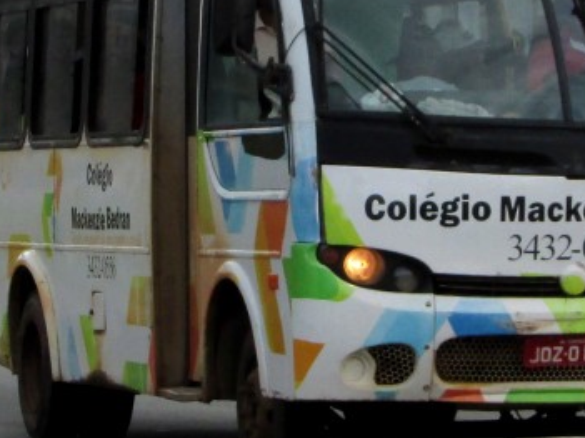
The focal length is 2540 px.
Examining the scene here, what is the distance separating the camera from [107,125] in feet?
41.6

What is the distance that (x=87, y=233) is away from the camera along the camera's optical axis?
13.0m

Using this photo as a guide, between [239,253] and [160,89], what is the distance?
1.36 metres

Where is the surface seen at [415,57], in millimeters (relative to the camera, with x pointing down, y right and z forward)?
(-658, 502, 10315)

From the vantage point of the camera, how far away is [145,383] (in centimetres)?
1209

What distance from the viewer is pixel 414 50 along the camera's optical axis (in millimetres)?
10331

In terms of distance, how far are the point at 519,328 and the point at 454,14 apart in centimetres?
136

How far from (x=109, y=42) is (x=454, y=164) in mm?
3155

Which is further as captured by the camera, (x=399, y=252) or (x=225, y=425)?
(x=225, y=425)

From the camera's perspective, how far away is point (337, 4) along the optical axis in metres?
10.4

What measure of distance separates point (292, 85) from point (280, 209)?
515 millimetres

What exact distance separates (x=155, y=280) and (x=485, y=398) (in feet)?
7.80

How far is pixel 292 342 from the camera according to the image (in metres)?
10.1

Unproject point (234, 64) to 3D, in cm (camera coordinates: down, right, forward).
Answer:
(-68, -26, 1115)

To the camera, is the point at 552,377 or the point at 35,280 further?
the point at 35,280

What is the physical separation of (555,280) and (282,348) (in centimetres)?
113

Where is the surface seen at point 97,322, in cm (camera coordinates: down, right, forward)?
(52, -98, 1285)

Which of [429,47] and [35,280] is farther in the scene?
[35,280]

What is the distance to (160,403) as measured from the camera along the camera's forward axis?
53.5 ft

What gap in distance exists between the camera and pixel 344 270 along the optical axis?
9.97 meters

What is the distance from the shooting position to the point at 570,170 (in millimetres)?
10161
